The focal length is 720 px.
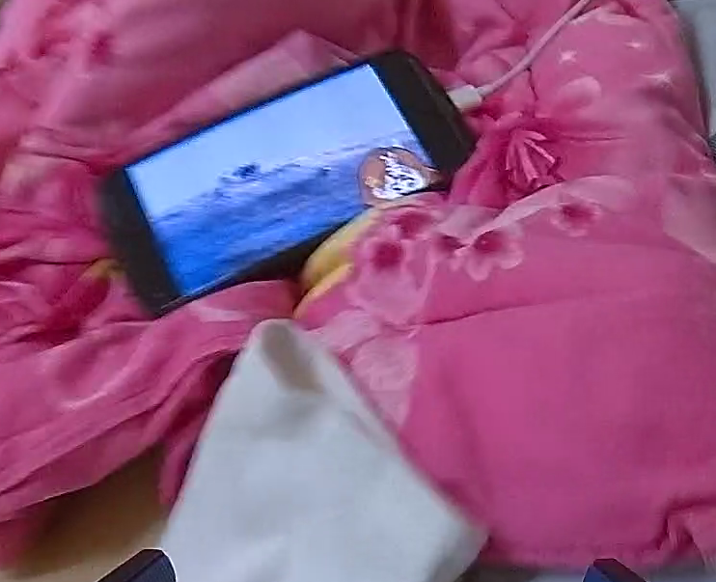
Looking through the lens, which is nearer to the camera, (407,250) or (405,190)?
(407,250)

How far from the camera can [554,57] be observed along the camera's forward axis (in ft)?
1.030

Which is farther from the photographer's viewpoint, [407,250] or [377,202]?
[377,202]

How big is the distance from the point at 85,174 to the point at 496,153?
0.629 feet

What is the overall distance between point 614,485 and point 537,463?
23 mm

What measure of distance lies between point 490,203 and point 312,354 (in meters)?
0.097

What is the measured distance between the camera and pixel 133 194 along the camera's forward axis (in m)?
0.311

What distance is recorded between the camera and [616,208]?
235 mm

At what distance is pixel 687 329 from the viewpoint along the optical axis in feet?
0.625

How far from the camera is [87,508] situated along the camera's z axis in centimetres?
32.1

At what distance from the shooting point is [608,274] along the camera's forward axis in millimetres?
211

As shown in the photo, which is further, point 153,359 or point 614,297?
point 153,359

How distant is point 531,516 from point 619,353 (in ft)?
0.170

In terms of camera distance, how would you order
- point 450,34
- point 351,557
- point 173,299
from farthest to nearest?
point 450,34, point 173,299, point 351,557

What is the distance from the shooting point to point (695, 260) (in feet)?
0.692

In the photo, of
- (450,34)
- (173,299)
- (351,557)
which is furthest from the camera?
(450,34)

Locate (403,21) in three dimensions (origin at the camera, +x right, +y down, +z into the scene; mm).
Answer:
(24, -149, 377)

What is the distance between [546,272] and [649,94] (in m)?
0.113

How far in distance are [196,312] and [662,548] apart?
0.630ft

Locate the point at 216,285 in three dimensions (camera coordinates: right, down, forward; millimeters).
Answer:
(-58, -3, 294)

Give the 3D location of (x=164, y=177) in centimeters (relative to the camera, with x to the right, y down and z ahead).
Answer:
(-8.6, -5.2, 31.2)

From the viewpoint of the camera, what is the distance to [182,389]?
0.876 ft

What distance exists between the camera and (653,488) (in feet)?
0.545
